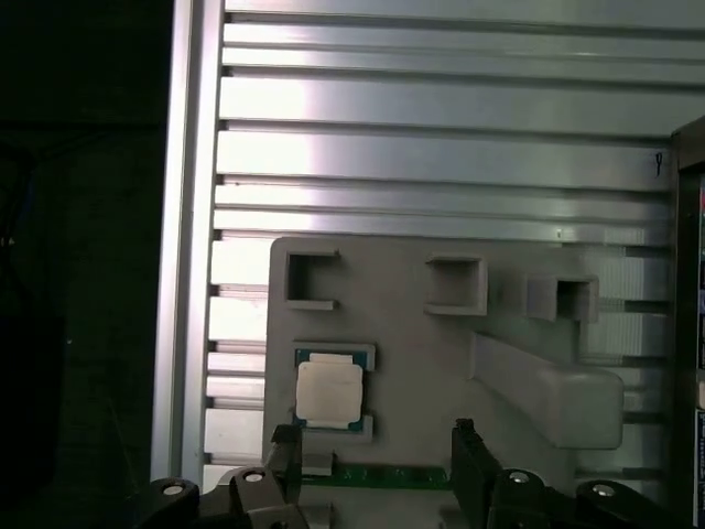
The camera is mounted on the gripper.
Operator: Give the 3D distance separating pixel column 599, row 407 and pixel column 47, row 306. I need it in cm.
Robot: 132.2 cm.
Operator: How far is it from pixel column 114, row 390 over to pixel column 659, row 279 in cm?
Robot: 121.6 cm.
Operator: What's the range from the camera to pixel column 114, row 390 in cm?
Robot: 113.4 cm.
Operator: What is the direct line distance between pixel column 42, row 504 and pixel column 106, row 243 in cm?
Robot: 70.0 cm.
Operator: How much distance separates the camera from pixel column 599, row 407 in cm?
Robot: 16.4 cm.
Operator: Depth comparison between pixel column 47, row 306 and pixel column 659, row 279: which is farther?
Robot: Pixel column 47, row 306.
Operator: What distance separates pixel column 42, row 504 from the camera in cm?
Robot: 112.8 cm.
